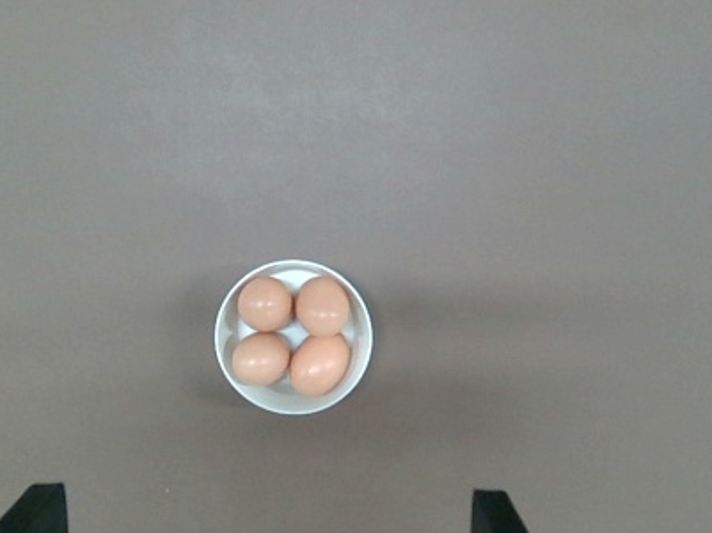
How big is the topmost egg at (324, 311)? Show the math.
True size ~ 4.3 cm
Edges: (324, 278), (324, 334)
Size in pixels = 334 - 278 = 56 px
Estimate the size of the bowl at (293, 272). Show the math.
True size ~ 12.0 cm
Edges: (215, 337), (371, 337)
Size in pixels = 371 - 215 = 156 px
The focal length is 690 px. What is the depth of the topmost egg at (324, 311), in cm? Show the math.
Distance = focal length * true size / size in pixels = 690 * 4.3 / 56 = 53.0 cm
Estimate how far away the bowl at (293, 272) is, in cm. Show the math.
Distance = focal length * true size / size in pixels = 690 * 12.0 / 156 = 53.1 cm
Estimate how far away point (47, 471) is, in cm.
58.4
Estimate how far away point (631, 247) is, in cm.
55.9
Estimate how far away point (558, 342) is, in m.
0.568
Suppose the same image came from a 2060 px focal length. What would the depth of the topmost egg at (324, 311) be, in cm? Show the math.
Distance = focal length * true size / size in pixels = 2060 * 4.3 / 56 = 158.2 cm
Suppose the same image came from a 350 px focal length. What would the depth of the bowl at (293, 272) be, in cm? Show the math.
Distance = focal length * true size / size in pixels = 350 * 12.0 / 156 = 26.9 cm
